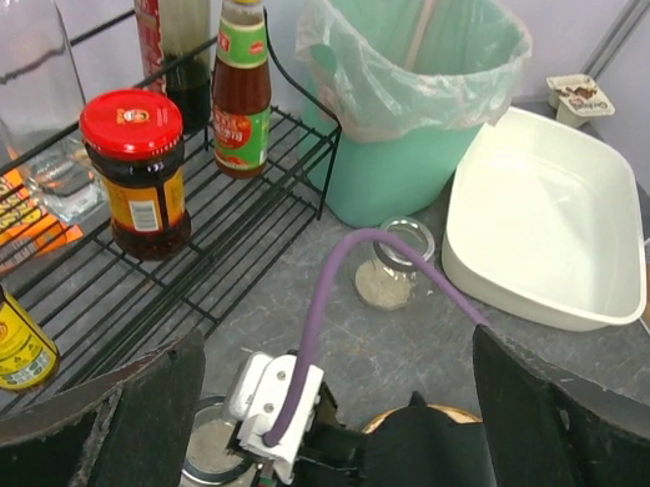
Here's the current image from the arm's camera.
Is the red-lidded jar narrow enough for the robot's fingers, which open to 4 centimetres? no
In the wrist camera image, does the red-lidded jar need to be moved right or left to be at the sauce bottle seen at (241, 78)? right
